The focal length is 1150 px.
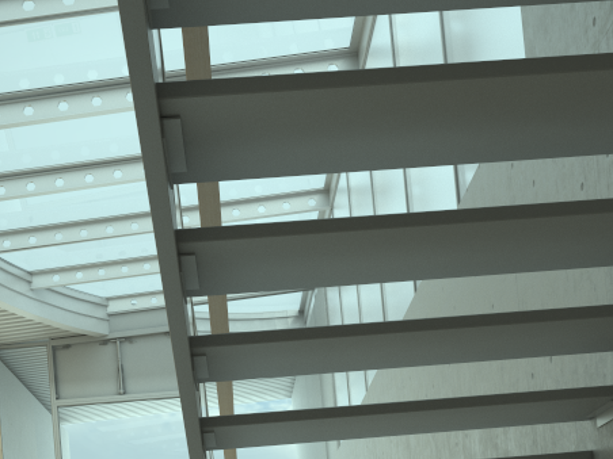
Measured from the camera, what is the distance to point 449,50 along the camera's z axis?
23.8 feet

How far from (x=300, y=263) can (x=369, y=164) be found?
0.37m

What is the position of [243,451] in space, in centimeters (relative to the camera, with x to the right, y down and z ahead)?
(-92, 314, 1668)

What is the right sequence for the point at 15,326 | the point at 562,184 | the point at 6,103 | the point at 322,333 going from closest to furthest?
the point at 322,333, the point at 562,184, the point at 6,103, the point at 15,326

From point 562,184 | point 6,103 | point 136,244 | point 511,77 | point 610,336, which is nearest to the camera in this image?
point 511,77

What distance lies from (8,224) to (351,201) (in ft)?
13.5

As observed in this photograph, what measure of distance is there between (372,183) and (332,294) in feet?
13.9

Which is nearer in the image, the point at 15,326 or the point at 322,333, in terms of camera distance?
the point at 322,333

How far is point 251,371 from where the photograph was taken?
392cm

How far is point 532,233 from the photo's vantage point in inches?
132

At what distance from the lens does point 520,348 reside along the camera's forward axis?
3955 mm

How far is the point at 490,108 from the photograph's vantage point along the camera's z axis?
2.96m

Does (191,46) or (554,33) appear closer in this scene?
(191,46)

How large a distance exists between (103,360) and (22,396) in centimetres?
129

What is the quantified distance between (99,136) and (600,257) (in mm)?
8841

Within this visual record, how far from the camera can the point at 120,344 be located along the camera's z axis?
676 inches

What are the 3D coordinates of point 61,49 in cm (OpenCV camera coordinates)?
(-199, -138, 1019)

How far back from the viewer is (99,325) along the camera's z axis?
17013mm

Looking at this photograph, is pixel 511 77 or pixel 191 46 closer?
pixel 511 77

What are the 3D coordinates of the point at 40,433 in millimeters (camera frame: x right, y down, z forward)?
(-3876, 2876, 16626)

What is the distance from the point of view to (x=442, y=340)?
3748 mm

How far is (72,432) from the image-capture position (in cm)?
1665

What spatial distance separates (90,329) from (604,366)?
516 inches
